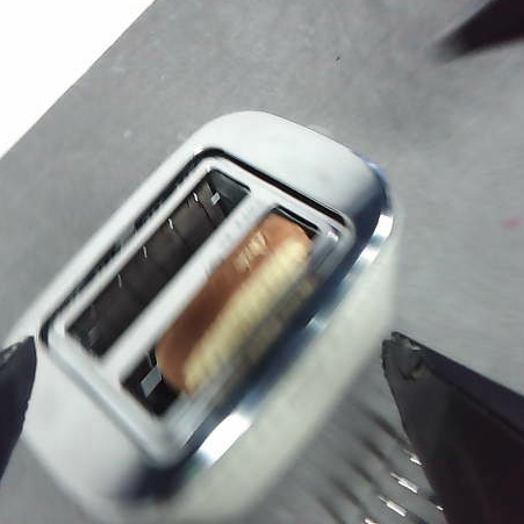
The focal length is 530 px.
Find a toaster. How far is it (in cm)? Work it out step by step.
Pixel: (343, 188)
Edges: (66, 492), (359, 157)
Apparent size = sqrt((359 - 66)^2 + (492 - 157)^2) = 445 px
True size ≈ 24.6 cm
Distance = focal length * true size / apparent size = 530 * 24.6 / 445 = 29.3 cm
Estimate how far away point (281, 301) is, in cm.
28.5
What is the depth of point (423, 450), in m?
0.115
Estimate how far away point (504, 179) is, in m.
0.468
